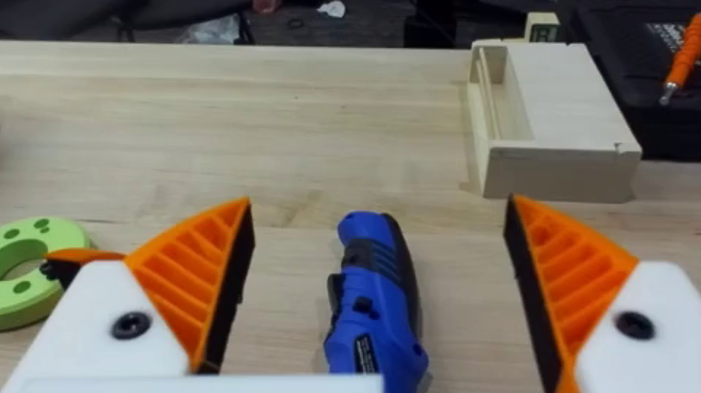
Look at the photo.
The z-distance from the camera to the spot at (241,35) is 2.28 metres.
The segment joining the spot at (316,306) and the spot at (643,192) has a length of 0.28 metres.
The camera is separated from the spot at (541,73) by 0.48 metres.
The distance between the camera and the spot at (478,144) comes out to 0.48 metres.
